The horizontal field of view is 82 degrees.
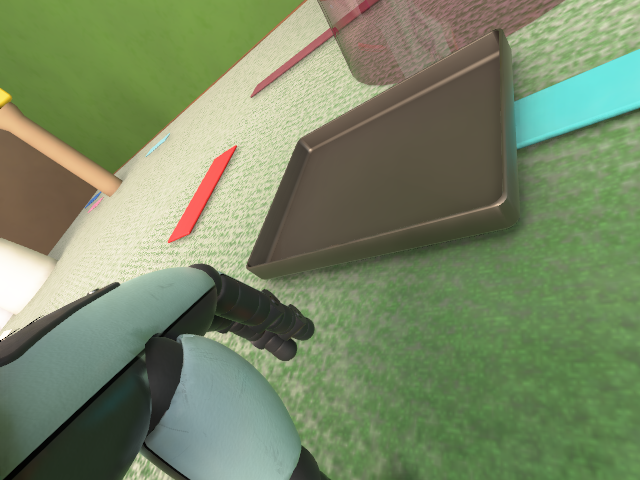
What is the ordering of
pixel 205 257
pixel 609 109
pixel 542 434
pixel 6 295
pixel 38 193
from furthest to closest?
pixel 38 193, pixel 6 295, pixel 205 257, pixel 609 109, pixel 542 434

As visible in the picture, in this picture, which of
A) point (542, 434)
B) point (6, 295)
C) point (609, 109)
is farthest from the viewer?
point (6, 295)

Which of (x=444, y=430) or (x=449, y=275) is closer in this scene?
(x=444, y=430)

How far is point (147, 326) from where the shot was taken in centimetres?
7.4

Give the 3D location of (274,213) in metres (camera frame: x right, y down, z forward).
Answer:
(-0.049, -0.029, 0.394)

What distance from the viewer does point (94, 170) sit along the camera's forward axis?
1.667 m

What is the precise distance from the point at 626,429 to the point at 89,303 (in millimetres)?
187

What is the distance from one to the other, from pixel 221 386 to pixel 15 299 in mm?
1934

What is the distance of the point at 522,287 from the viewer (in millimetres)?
197

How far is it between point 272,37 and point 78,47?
1532 millimetres

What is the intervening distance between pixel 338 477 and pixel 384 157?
0.834 ft

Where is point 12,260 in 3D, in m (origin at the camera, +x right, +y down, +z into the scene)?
(-1.280, 0.085, 1.525)

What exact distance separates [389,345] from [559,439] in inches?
3.90

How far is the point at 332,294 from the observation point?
29.6cm

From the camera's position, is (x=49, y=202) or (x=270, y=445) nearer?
(x=270, y=445)

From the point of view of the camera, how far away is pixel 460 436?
177 mm

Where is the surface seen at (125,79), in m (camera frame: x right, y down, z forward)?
(-1.157, -0.955, 2.178)

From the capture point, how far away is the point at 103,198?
1.919 m

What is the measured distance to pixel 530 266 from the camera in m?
0.201

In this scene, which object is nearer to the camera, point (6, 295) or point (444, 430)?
point (444, 430)

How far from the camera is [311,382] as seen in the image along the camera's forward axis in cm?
25.8

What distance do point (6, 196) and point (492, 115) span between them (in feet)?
11.786

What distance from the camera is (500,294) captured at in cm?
20.3
